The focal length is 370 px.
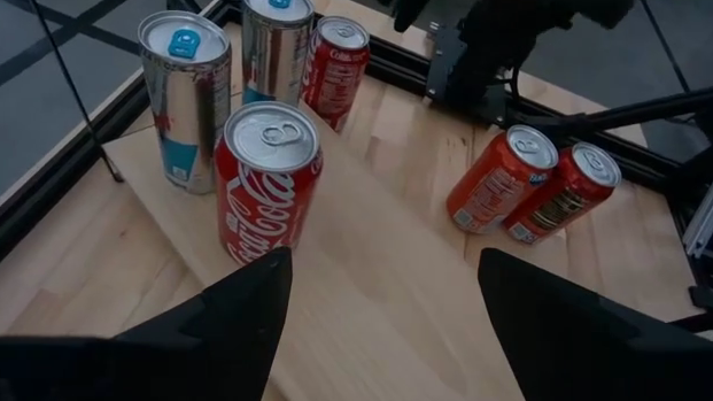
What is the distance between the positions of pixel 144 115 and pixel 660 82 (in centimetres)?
342.9

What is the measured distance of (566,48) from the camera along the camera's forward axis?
2571 mm

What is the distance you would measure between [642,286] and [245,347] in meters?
0.55

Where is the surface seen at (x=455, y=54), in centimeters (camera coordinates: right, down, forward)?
(16.0, -23.7, 60.4)

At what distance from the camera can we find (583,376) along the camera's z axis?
6.6cm

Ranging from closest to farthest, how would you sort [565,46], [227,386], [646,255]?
[227,386] < [646,255] < [565,46]

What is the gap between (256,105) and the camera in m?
0.22

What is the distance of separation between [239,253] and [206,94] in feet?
0.37

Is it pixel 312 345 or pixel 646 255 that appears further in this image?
pixel 646 255

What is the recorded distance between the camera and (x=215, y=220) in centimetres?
31.2

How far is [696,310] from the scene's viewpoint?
462 millimetres

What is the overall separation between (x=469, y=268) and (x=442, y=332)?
0.07 meters

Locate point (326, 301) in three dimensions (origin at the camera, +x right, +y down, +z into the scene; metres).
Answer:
(-0.024, 0.082, 0.300)

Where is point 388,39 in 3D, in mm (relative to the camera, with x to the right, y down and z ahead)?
(52, -262, 605)

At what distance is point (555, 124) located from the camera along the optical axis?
0.53 metres

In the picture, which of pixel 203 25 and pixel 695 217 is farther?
pixel 695 217

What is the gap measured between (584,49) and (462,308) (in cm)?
301.2

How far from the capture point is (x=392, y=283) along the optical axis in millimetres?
326

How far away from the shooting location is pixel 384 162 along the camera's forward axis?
45.5cm

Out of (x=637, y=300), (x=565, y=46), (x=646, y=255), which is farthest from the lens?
(x=565, y=46)

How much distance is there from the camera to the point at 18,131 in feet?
4.06

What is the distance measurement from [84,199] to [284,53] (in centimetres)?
22.5

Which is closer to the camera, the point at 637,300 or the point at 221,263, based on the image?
the point at 221,263
